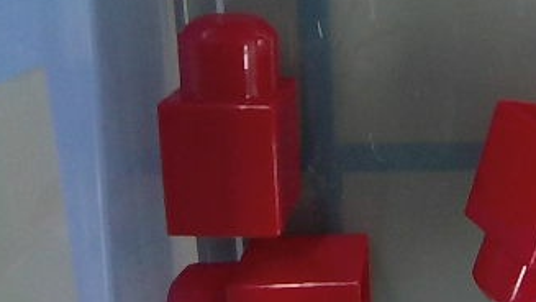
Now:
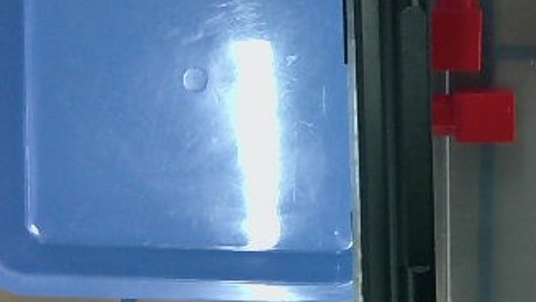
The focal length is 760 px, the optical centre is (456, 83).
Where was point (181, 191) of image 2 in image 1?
out of view
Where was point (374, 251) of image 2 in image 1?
out of view
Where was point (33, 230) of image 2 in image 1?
out of view
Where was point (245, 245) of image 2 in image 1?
out of view
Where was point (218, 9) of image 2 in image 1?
out of view
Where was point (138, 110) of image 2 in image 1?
out of view
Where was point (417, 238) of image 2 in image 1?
out of view
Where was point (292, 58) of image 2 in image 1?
out of view
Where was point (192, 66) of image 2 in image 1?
out of view
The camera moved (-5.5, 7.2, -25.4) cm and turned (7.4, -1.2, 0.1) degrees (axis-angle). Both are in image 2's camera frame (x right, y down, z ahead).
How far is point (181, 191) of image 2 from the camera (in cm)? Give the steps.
Match in image 1: out of view, so can't triangulate
Depth ≈ 48.4 cm
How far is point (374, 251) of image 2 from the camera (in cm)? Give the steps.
Match in image 1: out of view, so can't triangulate
Depth ≈ 31.9 cm
